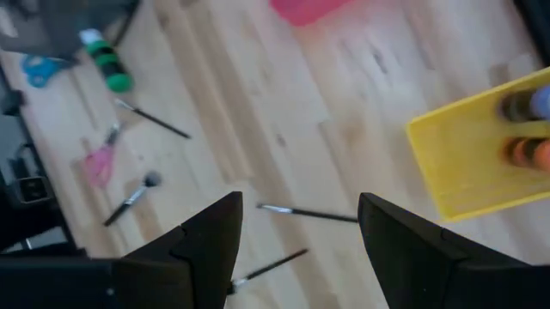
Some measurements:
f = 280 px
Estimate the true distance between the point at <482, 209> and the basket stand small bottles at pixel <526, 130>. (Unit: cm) 11.3 cm
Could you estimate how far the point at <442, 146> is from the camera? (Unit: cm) 33.0 cm
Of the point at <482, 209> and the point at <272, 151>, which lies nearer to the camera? the point at <482, 209>
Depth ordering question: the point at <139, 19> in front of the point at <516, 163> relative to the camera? nope
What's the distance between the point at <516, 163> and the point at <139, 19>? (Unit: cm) 52.9 cm
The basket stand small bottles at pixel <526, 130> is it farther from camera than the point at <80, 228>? nope
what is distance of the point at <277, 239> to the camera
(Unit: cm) 39.7 cm
